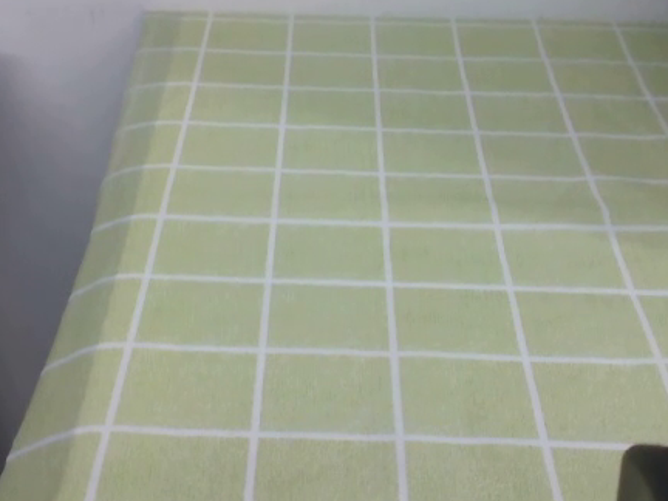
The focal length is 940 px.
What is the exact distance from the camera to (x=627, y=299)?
0.379 metres

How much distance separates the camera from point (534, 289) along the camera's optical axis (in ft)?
1.252

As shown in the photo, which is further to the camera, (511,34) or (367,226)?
(511,34)

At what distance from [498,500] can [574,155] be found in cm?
22.4

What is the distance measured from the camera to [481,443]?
314 millimetres

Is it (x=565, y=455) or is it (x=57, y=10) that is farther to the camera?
(x=57, y=10)

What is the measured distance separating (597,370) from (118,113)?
0.405 m

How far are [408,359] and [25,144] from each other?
40.5 centimetres

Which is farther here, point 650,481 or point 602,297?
point 602,297

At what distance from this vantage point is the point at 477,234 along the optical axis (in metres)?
0.412

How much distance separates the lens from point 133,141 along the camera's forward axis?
18.69 inches

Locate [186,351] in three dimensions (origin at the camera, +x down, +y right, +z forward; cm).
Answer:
(3.7, -5.4, 34.6)

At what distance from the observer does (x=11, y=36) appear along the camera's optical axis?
1.986 ft

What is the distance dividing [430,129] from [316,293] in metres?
0.147

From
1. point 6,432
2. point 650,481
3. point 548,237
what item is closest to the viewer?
point 650,481

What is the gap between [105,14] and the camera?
59.7 centimetres

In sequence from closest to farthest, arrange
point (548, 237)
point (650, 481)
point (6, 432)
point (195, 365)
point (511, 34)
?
point (650, 481)
point (195, 365)
point (548, 237)
point (511, 34)
point (6, 432)

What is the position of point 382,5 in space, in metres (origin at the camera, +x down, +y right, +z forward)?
(-0.154, 0.031, 0.595)

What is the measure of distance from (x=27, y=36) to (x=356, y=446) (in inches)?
16.15

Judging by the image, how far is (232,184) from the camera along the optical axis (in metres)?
0.440

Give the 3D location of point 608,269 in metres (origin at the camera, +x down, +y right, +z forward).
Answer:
(0.008, 0.115, 0.394)

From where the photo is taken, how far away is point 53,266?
71.7cm

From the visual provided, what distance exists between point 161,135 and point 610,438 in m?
0.269
